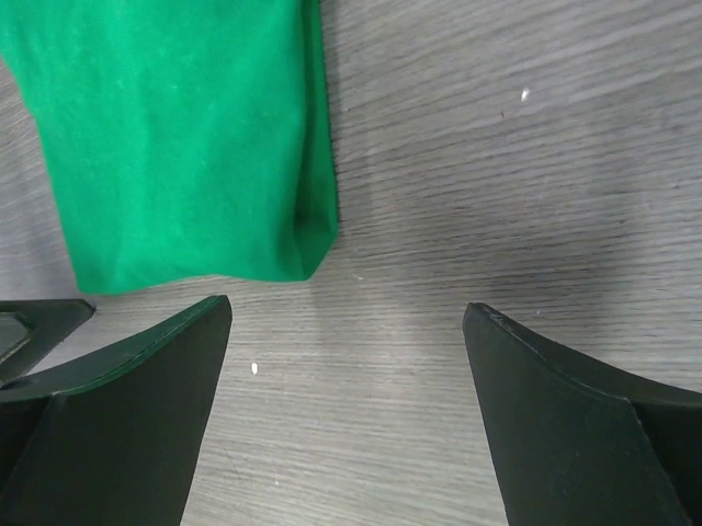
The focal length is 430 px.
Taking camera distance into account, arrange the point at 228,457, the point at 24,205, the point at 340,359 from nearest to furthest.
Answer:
1. the point at 340,359
2. the point at 228,457
3. the point at 24,205

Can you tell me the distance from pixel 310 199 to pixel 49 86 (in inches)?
6.67

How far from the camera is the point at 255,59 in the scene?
15.4 cm

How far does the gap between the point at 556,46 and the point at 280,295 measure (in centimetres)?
14.7

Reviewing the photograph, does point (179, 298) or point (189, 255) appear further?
point (179, 298)

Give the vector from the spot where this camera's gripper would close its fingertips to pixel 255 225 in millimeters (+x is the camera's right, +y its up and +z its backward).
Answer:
(-33, 31, -7)

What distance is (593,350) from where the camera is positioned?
14.1cm

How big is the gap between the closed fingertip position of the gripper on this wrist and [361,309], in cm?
3.5

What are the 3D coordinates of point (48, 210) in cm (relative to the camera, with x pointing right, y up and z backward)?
(-21.4, 3.6, -29.9)

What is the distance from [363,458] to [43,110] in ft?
0.814

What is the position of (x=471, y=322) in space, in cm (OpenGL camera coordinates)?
(4.0, -2.0, -14.4)

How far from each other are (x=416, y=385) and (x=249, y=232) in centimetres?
9.0

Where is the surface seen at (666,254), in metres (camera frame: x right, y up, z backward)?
(0.094, 0.002, -0.127)

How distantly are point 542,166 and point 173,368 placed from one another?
126 mm

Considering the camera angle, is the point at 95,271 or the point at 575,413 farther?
the point at 95,271

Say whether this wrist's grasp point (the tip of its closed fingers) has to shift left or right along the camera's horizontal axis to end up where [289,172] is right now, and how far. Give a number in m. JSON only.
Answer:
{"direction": "left", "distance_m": 0.020}

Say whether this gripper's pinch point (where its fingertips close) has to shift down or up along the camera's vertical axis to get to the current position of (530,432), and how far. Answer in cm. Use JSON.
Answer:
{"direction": "down", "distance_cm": 2.0}

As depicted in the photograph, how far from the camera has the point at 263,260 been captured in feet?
0.518

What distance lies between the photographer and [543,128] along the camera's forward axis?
0.139 m

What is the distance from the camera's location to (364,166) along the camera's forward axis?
0.172 metres

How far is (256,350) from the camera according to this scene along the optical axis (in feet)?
0.716

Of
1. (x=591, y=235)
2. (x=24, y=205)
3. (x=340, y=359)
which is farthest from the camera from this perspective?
(x=24, y=205)

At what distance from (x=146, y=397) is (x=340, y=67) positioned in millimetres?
139

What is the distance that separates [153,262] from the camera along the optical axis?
0.639 ft

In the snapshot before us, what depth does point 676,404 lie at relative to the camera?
0.193ft

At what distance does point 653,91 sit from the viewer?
0.123 metres

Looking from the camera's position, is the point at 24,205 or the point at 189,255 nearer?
the point at 189,255
